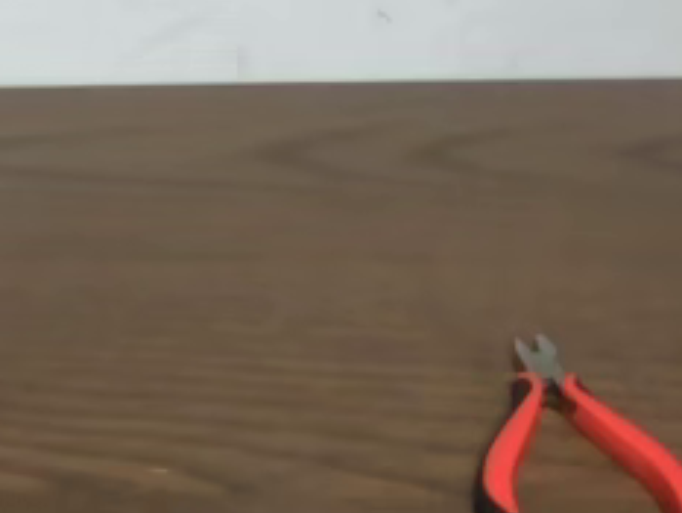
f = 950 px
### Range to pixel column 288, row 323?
0.403 m.

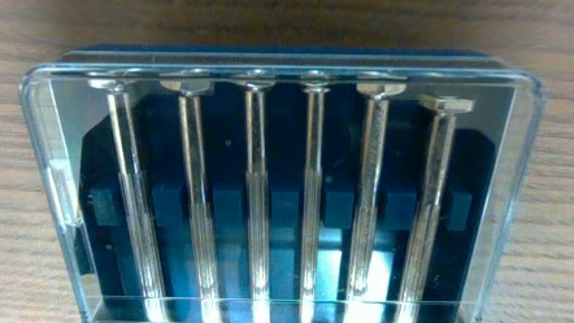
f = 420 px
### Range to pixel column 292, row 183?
0.069 m.

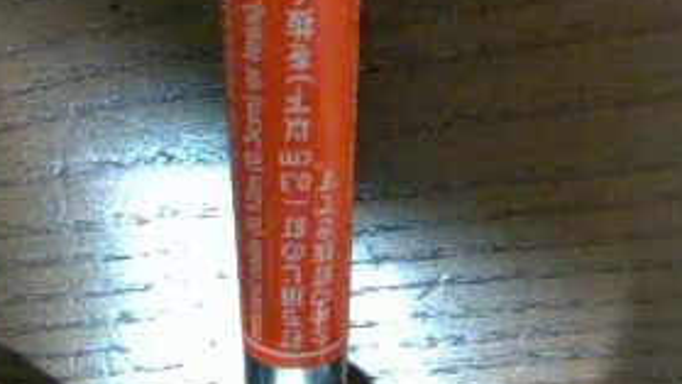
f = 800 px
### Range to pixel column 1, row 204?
0.076 m.

